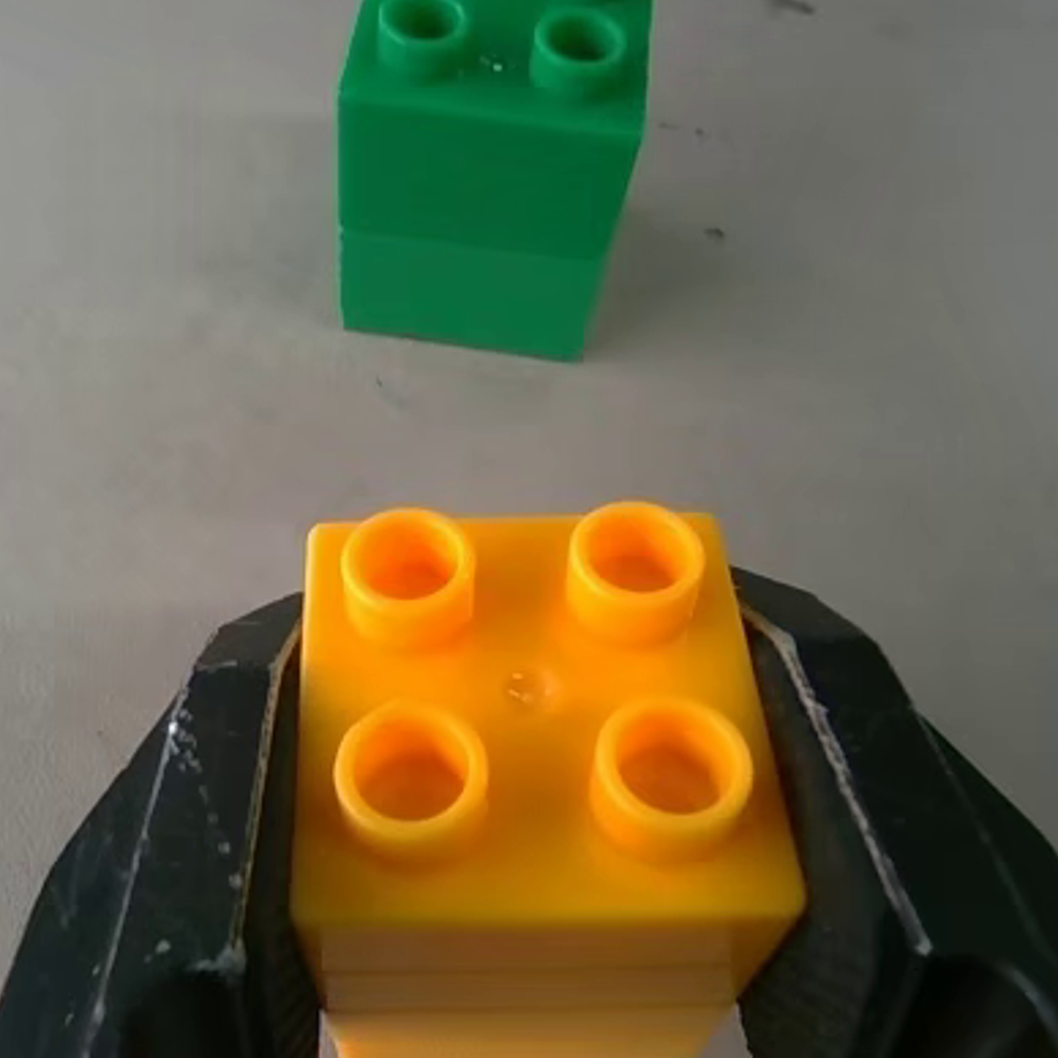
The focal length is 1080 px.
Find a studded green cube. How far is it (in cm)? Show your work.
Position in the image: (492, 99)
Edge pixels: (340, 108), (638, 143)
Span in pixels = sqrt((638 - 340)^2 + (143 - 108)^2) = 300 px
True span: about 3.1 cm
Depth = focal length * true span / span in pixels = 1080 * 3.1 / 300 = 11.2 cm
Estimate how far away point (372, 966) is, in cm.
7.4
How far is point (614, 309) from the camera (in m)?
0.142
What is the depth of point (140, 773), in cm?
7.1
